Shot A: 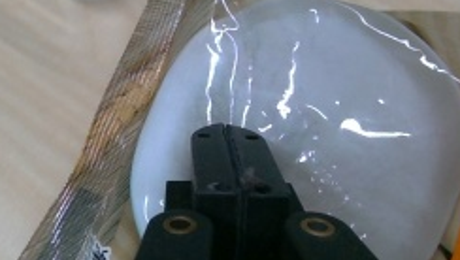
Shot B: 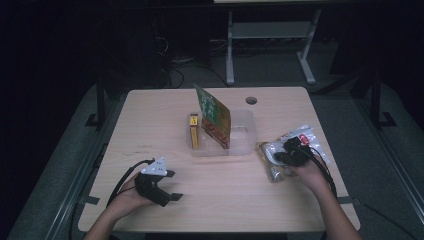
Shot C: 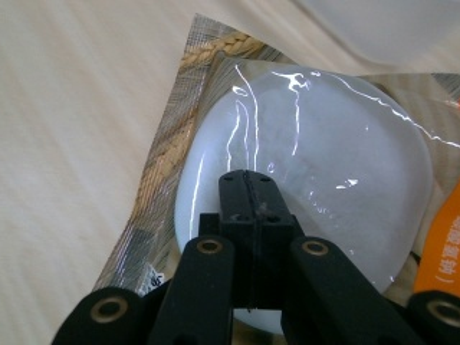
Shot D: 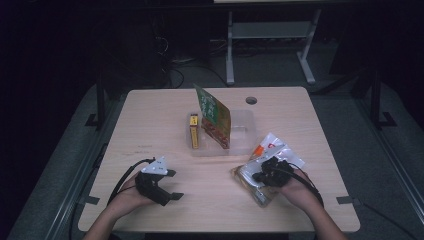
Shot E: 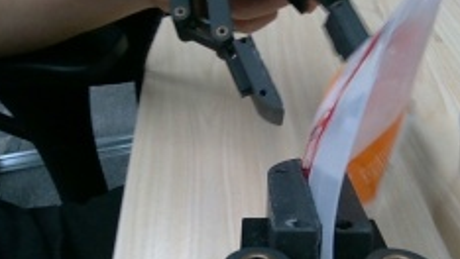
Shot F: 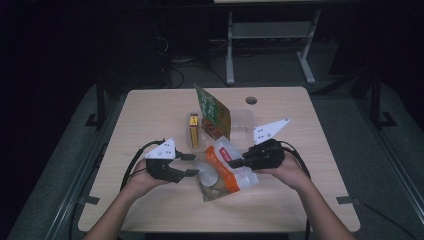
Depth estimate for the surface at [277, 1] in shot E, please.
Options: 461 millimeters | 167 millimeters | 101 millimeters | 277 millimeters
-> 277 millimeters
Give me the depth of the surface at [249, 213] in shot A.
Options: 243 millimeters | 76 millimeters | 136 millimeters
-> 76 millimeters
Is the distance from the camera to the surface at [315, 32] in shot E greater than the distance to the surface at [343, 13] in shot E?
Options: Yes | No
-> Yes
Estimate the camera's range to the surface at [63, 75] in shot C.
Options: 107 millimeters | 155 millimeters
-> 155 millimeters
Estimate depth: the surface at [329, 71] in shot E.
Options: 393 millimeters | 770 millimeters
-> 393 millimeters
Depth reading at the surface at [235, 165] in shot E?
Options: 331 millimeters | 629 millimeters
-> 331 millimeters
